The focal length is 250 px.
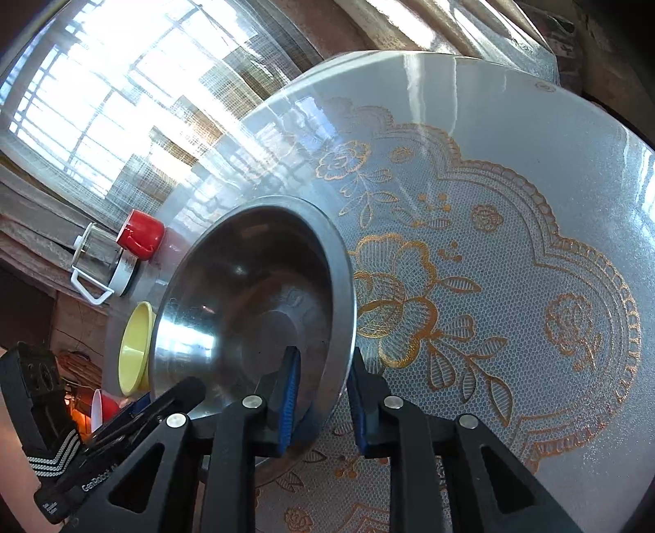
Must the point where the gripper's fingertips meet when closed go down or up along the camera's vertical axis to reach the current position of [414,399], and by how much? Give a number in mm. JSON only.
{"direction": "down", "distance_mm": 19}

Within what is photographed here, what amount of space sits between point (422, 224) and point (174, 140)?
93.1cm

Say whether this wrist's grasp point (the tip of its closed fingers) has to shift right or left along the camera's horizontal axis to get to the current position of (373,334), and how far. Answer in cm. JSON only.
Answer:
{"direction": "right", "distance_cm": 2.7}

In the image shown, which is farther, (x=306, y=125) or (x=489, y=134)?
(x=306, y=125)

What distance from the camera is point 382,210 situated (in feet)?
0.536

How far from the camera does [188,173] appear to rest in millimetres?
543

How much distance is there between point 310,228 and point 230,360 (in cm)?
12.0

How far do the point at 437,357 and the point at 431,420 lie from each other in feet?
0.149

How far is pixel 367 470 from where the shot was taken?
0.102 metres

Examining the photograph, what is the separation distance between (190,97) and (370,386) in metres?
0.940

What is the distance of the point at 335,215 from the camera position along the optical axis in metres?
0.185

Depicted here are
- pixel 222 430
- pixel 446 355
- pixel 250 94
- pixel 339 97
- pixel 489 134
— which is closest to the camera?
pixel 222 430

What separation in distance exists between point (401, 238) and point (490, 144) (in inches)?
4.33

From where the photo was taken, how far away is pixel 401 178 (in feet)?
0.546

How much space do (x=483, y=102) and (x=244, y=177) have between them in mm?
306

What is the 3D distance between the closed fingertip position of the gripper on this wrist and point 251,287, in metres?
0.084

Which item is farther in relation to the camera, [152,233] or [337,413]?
[152,233]

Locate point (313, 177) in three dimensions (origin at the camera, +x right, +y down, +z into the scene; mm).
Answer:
(-8, -103, 223)

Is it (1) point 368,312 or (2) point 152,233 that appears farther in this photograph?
(2) point 152,233

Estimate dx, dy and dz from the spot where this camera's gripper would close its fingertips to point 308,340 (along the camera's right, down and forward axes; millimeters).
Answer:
(-9, -4, 16)

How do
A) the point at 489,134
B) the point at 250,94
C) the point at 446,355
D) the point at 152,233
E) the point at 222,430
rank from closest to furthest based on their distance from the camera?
the point at 222,430 < the point at 446,355 < the point at 489,134 < the point at 152,233 < the point at 250,94

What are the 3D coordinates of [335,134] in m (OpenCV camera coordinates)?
(0.014, -0.165, 0.239)

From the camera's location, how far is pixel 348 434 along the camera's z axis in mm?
116

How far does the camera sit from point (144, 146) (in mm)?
649

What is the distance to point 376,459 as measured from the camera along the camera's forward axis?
0.337 ft

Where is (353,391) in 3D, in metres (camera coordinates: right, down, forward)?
(0.012, 0.039, 0.088)

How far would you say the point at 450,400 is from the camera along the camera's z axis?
9.8 centimetres
